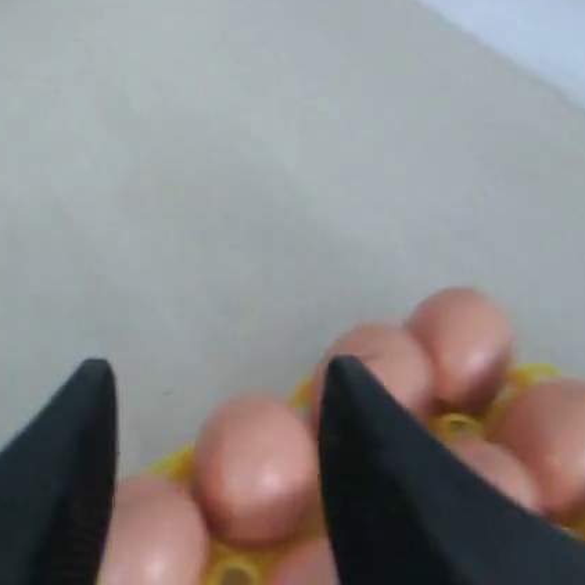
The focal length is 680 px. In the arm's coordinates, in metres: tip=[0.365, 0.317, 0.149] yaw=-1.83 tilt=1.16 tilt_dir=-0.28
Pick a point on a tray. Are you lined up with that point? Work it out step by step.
Tray: pixel (175, 465)
Spot straight below the gripper: below the picture
Error right in the picture ≈ -0.007 m
Error up in the picture ≈ 0.048 m
Picture right, in the arm's axes = (cos(yaw), sin(yaw)) = (cos(-1.83), sin(-1.83)) = (-0.256, -0.967)
Picture up, in the arm's axes = (-sin(yaw), cos(yaw)) = (0.967, -0.256)
Move = error right × picture right + error up × picture up = -0.007 × (-0.256, -0.967) + 0.048 × (0.967, -0.256) = (0.048, -0.006) m
New position = tip + move = (0.365, 0.317) + (0.048, -0.006) = (0.413, 0.311) m
Length of the move = √(0.048² + (-0.006)²) = 0.048 m
Lined up (within 0.02 m)? 0.048 ≥ 0.02, so no
